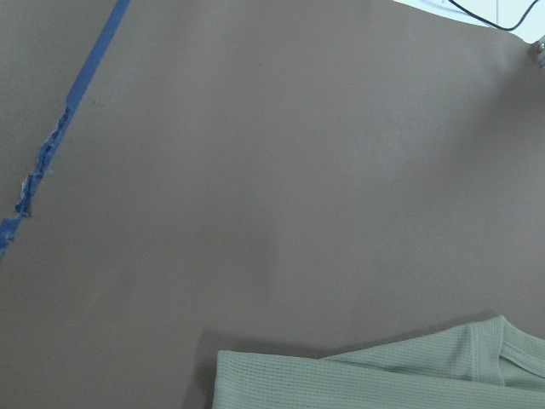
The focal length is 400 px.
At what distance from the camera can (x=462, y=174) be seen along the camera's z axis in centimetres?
31.7

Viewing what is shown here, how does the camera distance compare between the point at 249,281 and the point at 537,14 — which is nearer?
the point at 249,281

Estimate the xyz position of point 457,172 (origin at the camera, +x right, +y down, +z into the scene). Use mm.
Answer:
(148, -27, 316)

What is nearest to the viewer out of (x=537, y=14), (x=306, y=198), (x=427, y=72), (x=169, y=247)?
(x=169, y=247)

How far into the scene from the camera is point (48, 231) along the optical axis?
249mm

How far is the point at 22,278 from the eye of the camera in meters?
0.24

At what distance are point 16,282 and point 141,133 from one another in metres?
0.12

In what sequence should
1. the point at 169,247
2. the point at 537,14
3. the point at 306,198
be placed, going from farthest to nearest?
the point at 537,14, the point at 306,198, the point at 169,247

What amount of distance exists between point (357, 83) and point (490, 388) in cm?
24.5

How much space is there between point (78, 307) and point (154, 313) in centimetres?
4.5

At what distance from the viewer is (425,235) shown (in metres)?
0.29

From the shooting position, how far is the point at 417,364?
0.844ft

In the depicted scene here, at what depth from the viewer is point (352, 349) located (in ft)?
0.84

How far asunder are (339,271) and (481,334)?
10.5 cm

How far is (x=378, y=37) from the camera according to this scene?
1.156ft

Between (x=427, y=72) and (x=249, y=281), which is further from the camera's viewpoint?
(x=427, y=72)

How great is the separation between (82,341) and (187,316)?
61 mm

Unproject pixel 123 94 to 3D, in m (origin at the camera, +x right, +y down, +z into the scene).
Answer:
(-0.110, -0.083, 0.292)

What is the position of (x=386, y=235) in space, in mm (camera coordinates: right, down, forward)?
(82, 21, 287)

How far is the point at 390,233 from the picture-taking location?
0.945 feet

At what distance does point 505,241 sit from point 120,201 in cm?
28.3

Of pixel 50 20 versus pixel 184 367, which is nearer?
pixel 184 367

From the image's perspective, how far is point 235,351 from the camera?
0.24 meters
